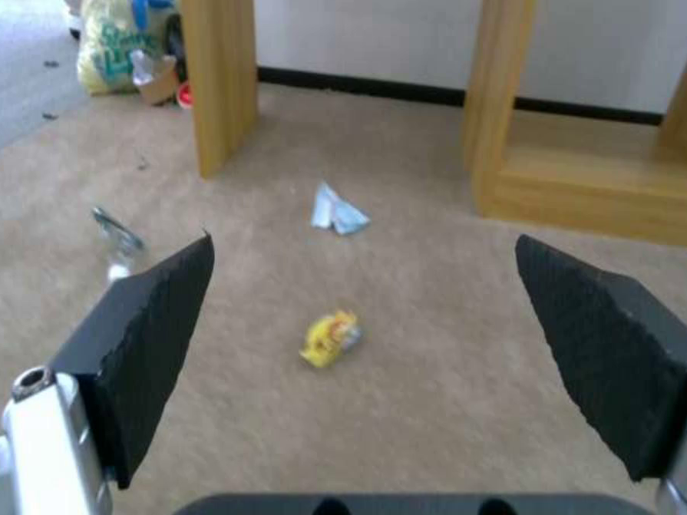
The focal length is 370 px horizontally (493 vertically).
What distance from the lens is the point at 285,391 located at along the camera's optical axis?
0.531 m

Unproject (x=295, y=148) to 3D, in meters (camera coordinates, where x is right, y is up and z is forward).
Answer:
(-0.138, 0.236, 1.069)

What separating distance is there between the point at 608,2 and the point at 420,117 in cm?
65.8

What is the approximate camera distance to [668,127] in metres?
1.049

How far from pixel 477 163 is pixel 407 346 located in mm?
495

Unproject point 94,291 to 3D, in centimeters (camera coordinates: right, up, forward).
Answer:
(-43.5, -4.4, 63.7)

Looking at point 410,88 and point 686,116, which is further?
point 410,88

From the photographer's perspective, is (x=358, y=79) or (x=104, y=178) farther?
(x=358, y=79)

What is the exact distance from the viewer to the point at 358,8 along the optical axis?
1.310 meters

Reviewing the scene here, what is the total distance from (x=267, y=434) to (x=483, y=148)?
2.283ft

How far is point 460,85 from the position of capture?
4.507ft

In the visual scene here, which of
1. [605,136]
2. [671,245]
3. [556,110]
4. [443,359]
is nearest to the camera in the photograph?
[443,359]

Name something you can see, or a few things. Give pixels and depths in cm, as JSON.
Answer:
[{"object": "yellow wrapper", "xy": [331, 338], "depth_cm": 57.0}]

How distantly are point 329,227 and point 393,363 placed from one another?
1.018 ft

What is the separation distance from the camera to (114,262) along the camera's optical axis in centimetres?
69.1

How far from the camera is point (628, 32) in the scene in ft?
4.058

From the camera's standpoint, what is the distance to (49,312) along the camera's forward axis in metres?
0.598

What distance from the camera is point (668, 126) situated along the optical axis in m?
1.049
